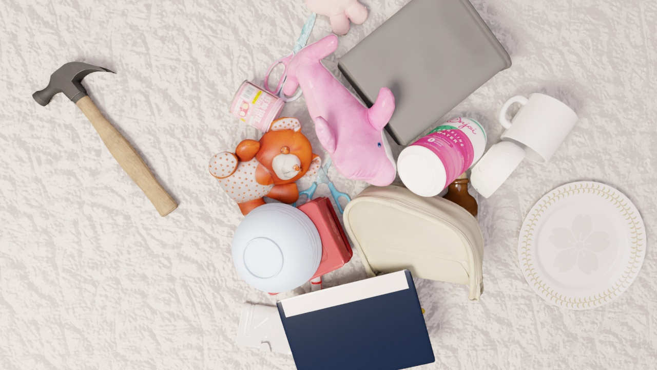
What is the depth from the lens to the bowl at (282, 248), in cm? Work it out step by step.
Edges: (231, 248), (322, 248)
Actual size across the line of sight ≈ 14.5 cm
Apparent size = 322 - 231 = 91 px
Focal length ≈ 470 px
Depth = focal length · actual size / apparent size = 470 · 14.5 / 91 = 74.9 cm
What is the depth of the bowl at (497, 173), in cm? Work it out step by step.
Edges: (515, 143), (475, 189)
Actual size across the line of sight ≈ 10.7 cm
Apparent size = √((515 - 475)² + (189 - 143)²) = 61 px
Depth = focal length · actual size / apparent size = 470 · 10.7 / 61 = 82.4 cm
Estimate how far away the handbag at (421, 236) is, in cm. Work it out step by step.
Edges: (342, 220), (483, 255)
Actual size across the line of sight ≈ 25.1 cm
Apparent size = √((483 - 342)² + (255 - 220)²) = 145 px
Depth = focal length · actual size / apparent size = 470 · 25.1 / 145 = 81.4 cm
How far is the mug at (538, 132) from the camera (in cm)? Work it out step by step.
Edges: (506, 101), (562, 142)
Actual size across the line of sight ≈ 12.1 cm
Apparent size = √((562 - 506)² + (142 - 101)²) = 69 px
Depth = focal length · actual size / apparent size = 470 · 12.1 / 69 = 82.4 cm
